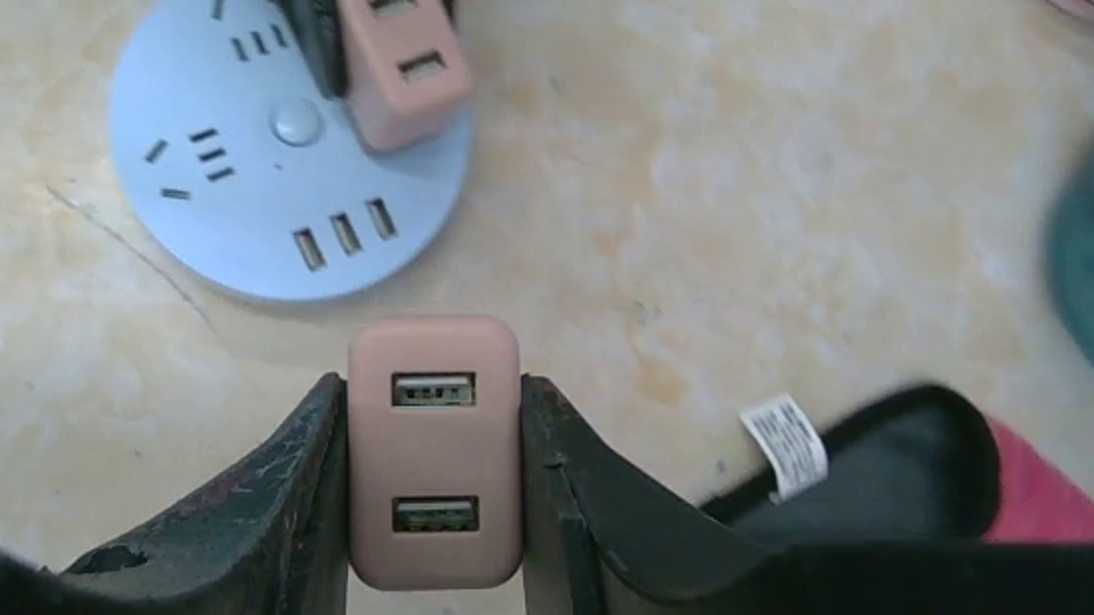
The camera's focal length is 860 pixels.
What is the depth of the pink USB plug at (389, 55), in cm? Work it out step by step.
Real size ≈ 2.9 cm
Edges: (349, 71), (453, 32)
Size in pixels = √((453 - 349)² + (71 - 32)²) = 111 px
Distance from the camera = focal length × real size / size in pixels = 860 × 2.9 / 111 = 22.5 cm
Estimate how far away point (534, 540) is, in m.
0.121
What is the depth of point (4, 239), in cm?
27.2
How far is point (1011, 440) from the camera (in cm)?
30.1
